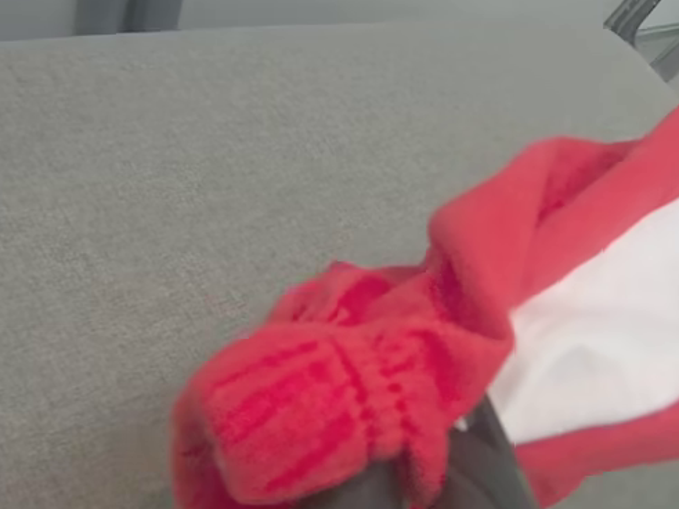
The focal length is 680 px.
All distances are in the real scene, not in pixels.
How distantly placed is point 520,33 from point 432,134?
23.1 cm

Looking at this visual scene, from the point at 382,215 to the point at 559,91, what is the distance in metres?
0.278

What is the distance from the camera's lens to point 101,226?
329 mm

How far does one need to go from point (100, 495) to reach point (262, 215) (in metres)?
0.157

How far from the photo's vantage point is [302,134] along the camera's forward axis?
1.363 feet

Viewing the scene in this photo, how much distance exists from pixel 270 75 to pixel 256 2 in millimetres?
442

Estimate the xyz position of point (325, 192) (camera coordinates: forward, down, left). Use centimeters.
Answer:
(39.5, -3.4, 0.7)

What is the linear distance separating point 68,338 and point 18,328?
0.019 m

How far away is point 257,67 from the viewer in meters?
0.440

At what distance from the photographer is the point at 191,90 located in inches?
15.92

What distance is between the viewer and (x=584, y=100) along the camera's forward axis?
0.599m

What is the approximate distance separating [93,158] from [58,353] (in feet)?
0.344

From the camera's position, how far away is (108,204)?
1.110 ft

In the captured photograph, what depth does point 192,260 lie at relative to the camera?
337 mm

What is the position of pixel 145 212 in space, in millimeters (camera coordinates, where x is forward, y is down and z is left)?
(343, -20, 92)

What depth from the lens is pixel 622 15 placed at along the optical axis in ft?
4.255

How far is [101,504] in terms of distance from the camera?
0.268m

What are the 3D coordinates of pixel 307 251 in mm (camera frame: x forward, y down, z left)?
(366, -1, 16)
